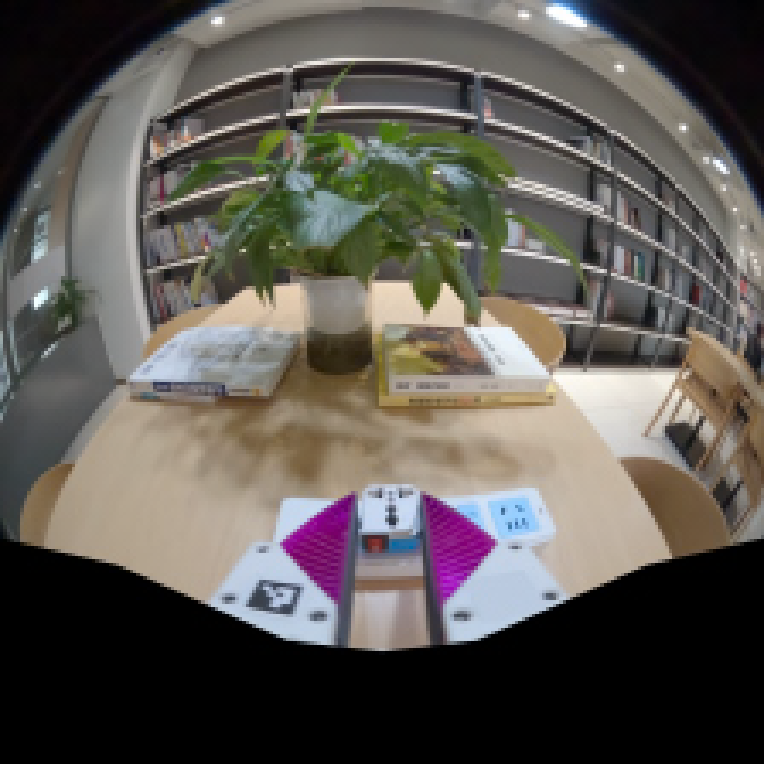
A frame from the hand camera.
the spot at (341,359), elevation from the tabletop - 2.3 cm
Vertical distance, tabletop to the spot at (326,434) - 0.0 cm
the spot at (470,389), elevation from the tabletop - 2.5 cm
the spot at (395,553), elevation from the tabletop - 3.1 cm
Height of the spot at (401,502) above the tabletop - 5.7 cm
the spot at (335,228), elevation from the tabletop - 19.8 cm
